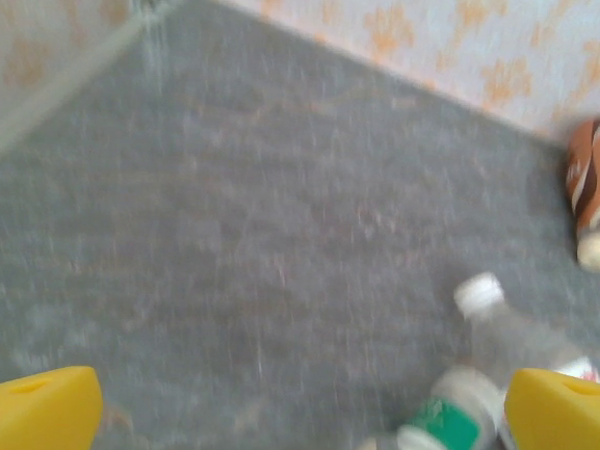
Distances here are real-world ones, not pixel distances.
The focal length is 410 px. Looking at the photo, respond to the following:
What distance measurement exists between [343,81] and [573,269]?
11.46 inches

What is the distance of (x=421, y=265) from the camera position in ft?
1.087

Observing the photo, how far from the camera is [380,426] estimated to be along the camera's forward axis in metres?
0.253

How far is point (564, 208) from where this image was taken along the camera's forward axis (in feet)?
1.353

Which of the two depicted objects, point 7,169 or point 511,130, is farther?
point 511,130

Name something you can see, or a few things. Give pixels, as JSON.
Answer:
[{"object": "green-capped clear bottle", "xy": [438, 433]}]

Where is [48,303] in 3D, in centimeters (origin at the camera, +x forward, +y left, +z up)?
(24.9, 15.6, -4.9)

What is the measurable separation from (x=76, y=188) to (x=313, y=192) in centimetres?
18.3

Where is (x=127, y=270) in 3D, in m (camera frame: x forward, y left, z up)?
(0.272, 0.116, -0.031)

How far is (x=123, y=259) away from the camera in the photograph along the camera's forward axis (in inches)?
10.87

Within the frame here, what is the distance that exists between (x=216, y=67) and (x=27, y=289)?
0.270 meters

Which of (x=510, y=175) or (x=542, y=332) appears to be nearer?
(x=542, y=332)

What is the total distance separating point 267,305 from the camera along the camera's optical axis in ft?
0.924

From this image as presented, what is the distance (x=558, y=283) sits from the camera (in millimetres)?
355

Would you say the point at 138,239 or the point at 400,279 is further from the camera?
the point at 400,279

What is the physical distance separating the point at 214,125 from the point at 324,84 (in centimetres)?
13.7

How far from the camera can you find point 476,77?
1.510 feet

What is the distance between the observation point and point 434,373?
11.08 inches
